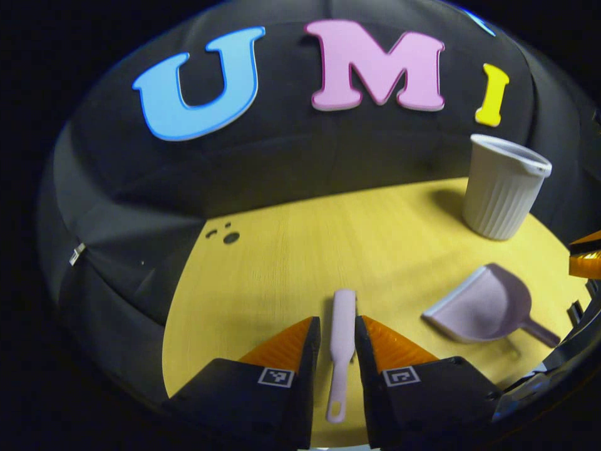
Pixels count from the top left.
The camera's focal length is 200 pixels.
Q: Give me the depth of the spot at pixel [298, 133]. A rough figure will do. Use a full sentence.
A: In this image, the depth of the spot at pixel [298, 133] is roughly 40 cm.
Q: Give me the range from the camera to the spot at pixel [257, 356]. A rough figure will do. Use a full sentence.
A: From the lens, the spot at pixel [257, 356] is about 9 cm away.
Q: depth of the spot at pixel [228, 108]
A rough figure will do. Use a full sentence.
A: Seen from the camera, the spot at pixel [228, 108] lies at a depth of 32 cm.
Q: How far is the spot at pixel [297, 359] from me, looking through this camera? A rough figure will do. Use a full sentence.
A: The estimated depth of the spot at pixel [297, 359] from the camera is 8 cm.
